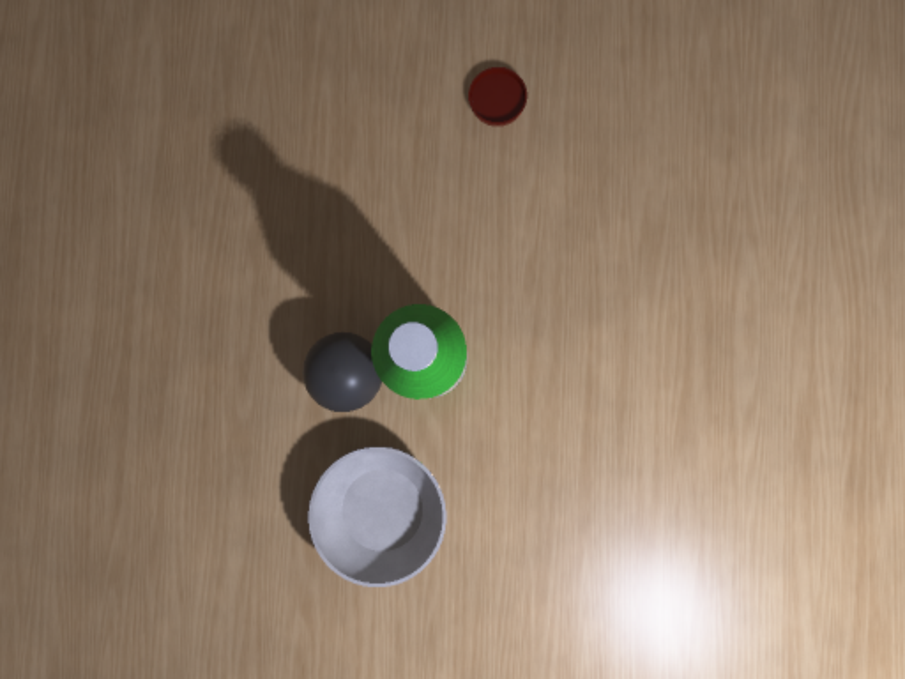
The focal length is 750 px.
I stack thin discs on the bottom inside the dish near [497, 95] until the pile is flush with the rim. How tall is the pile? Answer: Roughly 0.7 cm.
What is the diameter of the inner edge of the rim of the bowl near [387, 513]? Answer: Roughly 10.6 cm.
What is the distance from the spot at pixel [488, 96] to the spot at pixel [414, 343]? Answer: Roughly 30.3 cm.
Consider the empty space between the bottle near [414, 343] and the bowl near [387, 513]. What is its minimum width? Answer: Roughly 4.6 cm.
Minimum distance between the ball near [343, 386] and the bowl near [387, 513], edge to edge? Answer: Roughly 3.2 cm.
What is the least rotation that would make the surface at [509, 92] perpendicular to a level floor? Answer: Roughly 89°.
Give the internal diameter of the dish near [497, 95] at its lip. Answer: Roughly 4.8 cm.
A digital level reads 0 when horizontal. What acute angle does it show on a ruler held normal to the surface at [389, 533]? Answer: Roughly 90°.
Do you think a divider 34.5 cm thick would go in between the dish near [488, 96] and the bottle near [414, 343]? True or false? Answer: False.
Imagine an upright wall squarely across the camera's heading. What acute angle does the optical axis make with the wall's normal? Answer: Roughly 86°.
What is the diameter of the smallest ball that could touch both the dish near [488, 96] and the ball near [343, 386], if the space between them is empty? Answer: Roughly 21.9 cm.
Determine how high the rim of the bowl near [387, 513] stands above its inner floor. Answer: Roughly 3.5 cm.
